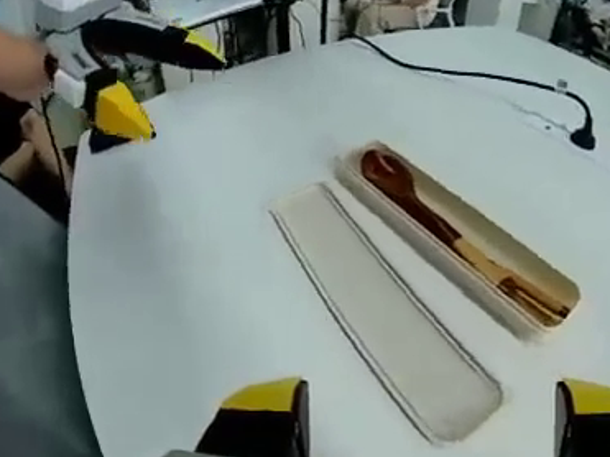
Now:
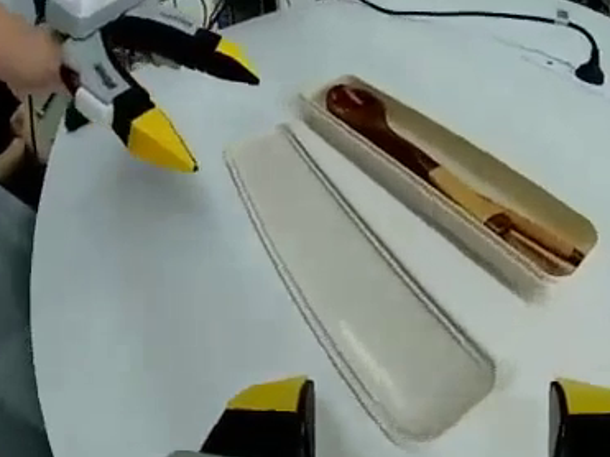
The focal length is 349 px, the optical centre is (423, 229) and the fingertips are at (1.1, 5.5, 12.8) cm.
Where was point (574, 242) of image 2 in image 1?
[563, 300]
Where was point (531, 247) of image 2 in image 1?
[531, 303]
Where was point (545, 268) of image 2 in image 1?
[540, 320]
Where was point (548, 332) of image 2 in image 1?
[543, 370]
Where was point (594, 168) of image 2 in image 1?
[582, 232]
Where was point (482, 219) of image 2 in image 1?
[495, 282]
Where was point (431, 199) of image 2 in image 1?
[454, 263]
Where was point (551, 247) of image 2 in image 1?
[545, 303]
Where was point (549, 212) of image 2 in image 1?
[545, 277]
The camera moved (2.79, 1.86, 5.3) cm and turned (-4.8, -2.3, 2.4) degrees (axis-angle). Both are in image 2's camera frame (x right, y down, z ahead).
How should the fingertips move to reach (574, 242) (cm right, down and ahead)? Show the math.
Match in image 1: (563, 300)
Lens distortion: too large to triangulate
Estimated depth: about 16.7 cm
Right of the camera: about 7.7 cm
Down from the camera: about 0.7 cm
From the fingertips = (right, down, depth) - fingertips = (7.7, 0.7, 16.7) - (1.1, 5.5, 12.8) = (6.6, -4.8, 3.9) cm
If I closed now, would that point be between the fingertips? no
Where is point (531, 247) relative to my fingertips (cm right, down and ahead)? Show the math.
Match in image 1: (531, 303)
Lens distortion: too large to triangulate
Estimated depth: about 16.6 cm
Right of the camera: about 5.3 cm
Down from the camera: about 0.9 cm
From the fingertips = (right, down, depth) - fingertips = (5.3, 0.9, 16.6) - (1.1, 5.5, 12.8) = (4.2, -4.6, 3.8) cm
If I closed now, would that point be between the fingertips? no
